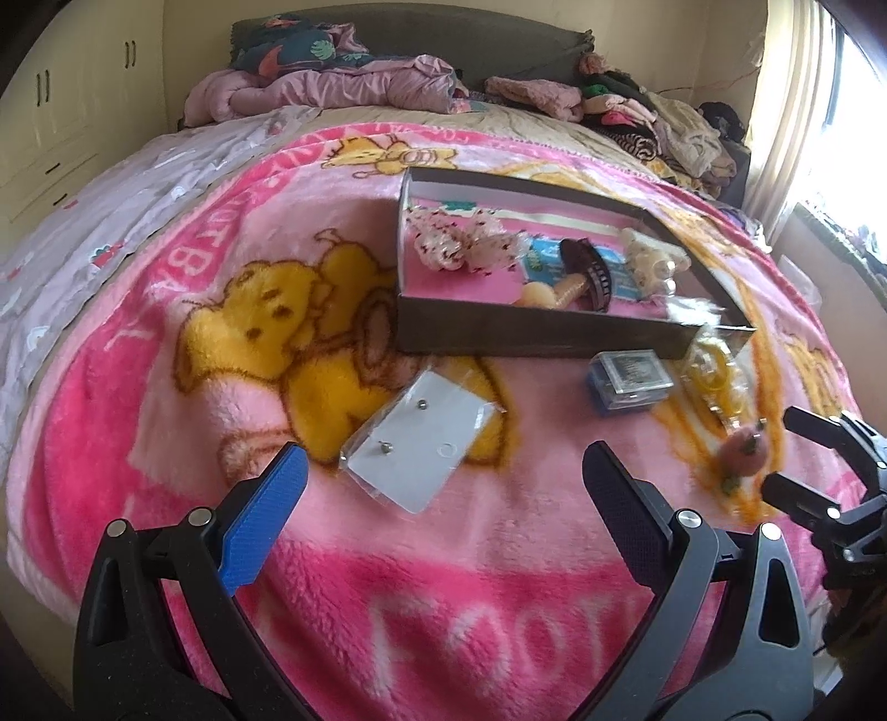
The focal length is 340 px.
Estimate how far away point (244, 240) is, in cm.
25.8
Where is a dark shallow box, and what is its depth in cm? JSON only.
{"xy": [533, 336], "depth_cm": 18.4}
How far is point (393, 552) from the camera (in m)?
0.121
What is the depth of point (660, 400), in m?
0.173
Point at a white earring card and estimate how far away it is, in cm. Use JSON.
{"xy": [422, 447], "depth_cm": 14.4}
